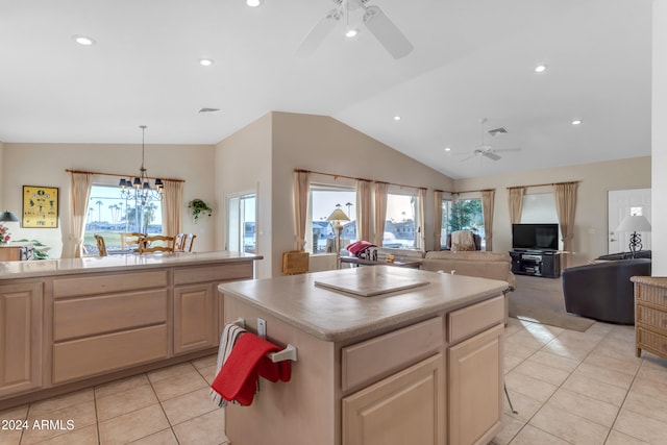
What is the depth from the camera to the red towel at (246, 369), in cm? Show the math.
Opposite edges: (274, 342), (239, 404)
Physical span across the view ≈ 27.8 cm
Apparent span = √((274 - 239)² + (404 - 342)²) = 71 px
Focal length ≈ 310 px
Depth = focal length · physical span / apparent span = 310 · 27.8 / 71 = 121.4 cm
